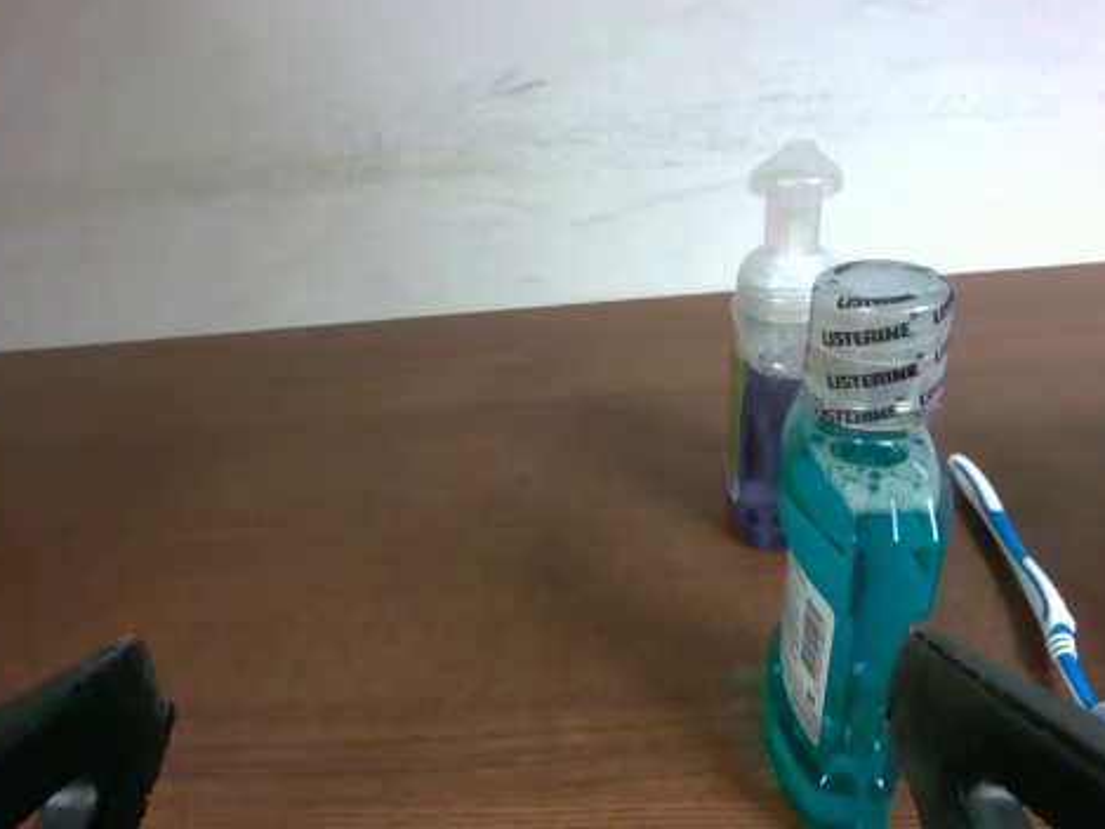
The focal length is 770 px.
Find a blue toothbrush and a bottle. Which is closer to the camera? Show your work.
Blue toothbrush: pixel (1047, 606), depth ≈ 29.6 cm
Bottle: pixel (865, 486), depth ≈ 18.4 cm
Comparison: 18.4 < 29.6
Closer to the camera: bottle
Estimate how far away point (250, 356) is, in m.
0.607
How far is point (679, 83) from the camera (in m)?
0.539
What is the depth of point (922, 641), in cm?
8.9
